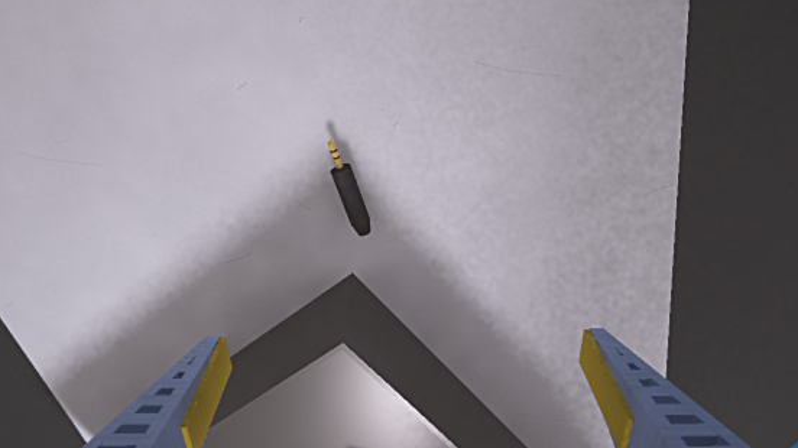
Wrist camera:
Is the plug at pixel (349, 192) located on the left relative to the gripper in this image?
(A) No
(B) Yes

B

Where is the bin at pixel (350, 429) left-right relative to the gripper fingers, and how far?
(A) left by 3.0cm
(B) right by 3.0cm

A

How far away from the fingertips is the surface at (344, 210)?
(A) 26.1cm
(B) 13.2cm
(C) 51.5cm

B

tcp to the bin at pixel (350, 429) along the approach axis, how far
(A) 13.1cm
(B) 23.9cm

A

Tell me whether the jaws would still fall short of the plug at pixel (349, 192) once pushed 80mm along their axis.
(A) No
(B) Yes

B

